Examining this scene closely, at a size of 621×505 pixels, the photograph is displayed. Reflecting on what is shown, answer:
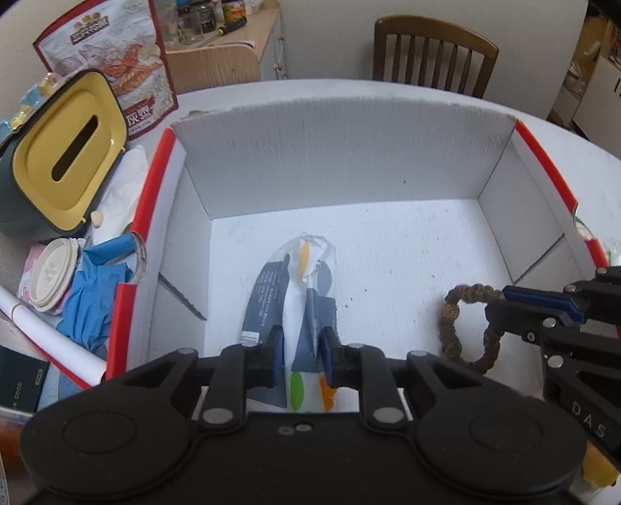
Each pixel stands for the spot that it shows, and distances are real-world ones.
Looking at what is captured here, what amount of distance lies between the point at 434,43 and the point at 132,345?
110.6 centimetres

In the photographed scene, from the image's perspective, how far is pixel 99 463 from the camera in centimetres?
3.6

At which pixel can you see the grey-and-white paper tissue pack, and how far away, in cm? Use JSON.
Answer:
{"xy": [299, 288], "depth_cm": 15.1}

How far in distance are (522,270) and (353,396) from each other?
17.6cm

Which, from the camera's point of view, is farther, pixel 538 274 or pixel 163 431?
pixel 538 274

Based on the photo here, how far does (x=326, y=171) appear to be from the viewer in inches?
8.77

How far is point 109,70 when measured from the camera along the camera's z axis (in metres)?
0.242

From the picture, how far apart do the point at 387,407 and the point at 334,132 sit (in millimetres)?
183

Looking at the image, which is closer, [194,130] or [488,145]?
[194,130]

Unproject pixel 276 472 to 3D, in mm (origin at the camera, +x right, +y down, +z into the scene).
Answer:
(-5, 39, 44)

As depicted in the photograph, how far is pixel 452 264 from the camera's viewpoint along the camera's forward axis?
8.90 inches

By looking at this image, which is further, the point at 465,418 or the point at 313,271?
the point at 313,271

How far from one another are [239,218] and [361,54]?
95.5 centimetres

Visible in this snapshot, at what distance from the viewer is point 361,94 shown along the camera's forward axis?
363 mm

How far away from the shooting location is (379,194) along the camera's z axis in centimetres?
25.0

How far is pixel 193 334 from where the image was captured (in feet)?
0.601

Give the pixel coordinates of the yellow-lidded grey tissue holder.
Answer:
(66, 152)

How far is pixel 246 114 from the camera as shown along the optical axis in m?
0.172

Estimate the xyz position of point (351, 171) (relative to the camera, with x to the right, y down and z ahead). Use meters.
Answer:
(0.038, -0.076, 0.225)
